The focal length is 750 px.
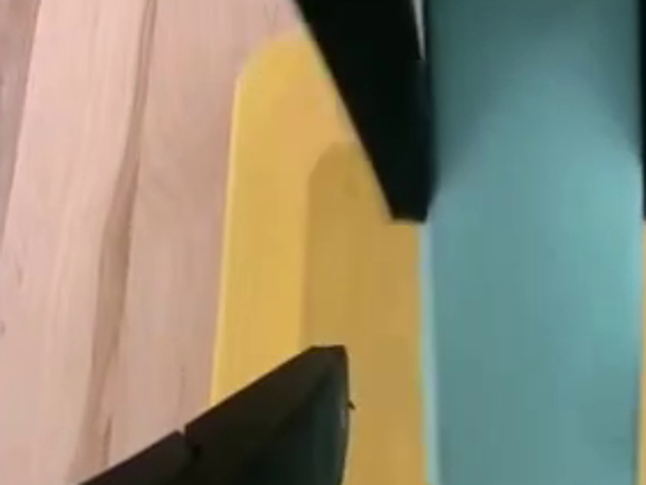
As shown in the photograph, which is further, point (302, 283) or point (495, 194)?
point (302, 283)

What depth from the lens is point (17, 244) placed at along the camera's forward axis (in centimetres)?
29.2

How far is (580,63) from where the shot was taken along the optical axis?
92 mm

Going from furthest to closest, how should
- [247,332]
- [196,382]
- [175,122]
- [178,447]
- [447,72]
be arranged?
[175,122], [196,382], [247,332], [447,72], [178,447]

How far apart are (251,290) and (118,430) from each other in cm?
8.3

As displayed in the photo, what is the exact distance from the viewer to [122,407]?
27.1 centimetres

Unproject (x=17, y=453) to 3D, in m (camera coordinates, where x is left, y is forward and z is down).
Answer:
(0.102, 0.273, 0.072)

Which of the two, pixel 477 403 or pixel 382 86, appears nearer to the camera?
pixel 382 86

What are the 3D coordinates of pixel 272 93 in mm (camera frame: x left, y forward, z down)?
(14, 231, -45)

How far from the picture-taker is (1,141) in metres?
0.304

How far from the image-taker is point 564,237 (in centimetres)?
9.8

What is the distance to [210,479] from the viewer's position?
6.7 cm

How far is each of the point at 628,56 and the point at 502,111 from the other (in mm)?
18

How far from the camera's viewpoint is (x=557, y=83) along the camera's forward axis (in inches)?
3.67

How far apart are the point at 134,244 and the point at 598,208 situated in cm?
21.5

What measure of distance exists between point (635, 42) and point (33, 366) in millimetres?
245

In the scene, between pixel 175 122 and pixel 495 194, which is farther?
pixel 175 122

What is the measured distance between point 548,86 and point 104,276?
0.723 ft

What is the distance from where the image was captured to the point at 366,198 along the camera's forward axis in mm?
275

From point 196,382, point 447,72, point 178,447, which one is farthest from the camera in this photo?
point 196,382

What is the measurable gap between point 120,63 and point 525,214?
240 mm

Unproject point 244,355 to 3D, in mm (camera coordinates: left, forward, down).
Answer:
(21, 217, 32)

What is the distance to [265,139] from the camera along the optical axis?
9.44 inches
